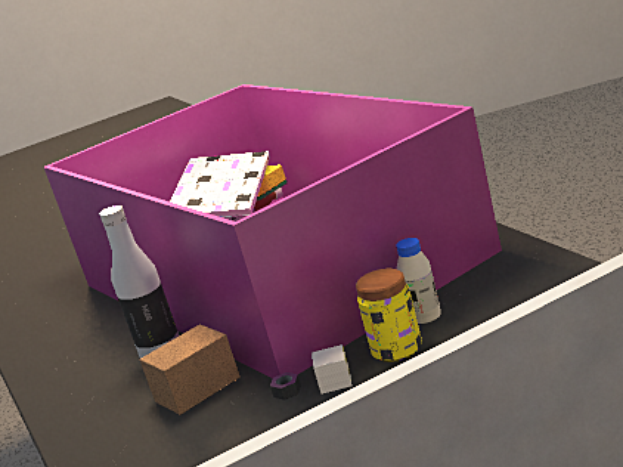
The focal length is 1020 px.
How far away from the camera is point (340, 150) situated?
1.69 m

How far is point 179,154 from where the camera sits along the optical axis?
1.82m

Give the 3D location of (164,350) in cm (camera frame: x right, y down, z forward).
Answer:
(-18.6, 14.9, 130.6)

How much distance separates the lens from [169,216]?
135.2cm

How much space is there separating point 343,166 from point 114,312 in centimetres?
44.1

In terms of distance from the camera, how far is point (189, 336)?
1.33m

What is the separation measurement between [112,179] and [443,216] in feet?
2.07

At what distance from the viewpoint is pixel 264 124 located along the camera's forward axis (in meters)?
1.86

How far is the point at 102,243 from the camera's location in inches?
63.46

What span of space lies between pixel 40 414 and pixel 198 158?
0.58 metres

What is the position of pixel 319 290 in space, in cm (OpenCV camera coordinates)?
(1.0, 7.2, 129.5)

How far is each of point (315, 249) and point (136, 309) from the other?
0.26 meters

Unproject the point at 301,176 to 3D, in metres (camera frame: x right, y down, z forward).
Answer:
(-0.017, -0.101, 1.831)

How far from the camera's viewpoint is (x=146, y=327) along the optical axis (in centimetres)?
137.4

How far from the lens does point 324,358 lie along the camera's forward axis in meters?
1.24

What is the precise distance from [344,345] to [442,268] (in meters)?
0.19

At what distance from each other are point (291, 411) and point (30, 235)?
1.06 metres

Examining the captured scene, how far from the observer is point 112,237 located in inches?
52.84
